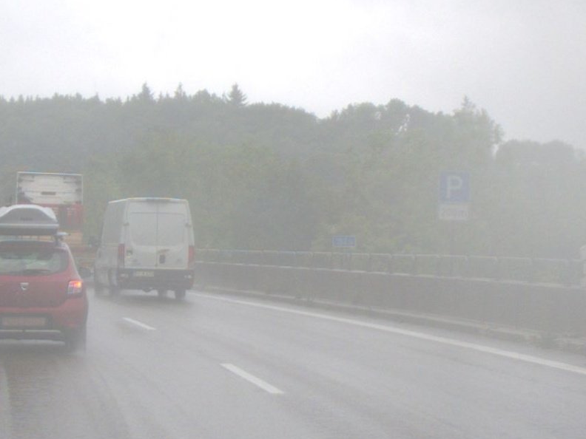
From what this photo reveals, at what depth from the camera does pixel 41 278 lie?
107 ft

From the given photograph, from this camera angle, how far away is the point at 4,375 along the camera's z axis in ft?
107

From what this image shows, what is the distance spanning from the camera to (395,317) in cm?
4841

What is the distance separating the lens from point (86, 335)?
32.6 meters

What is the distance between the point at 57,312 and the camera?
3257cm

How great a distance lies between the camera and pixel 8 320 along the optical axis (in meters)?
32.5

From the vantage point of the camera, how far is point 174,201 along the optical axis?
63053 millimetres

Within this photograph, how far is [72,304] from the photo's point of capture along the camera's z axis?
1283 inches

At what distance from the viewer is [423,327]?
43302mm
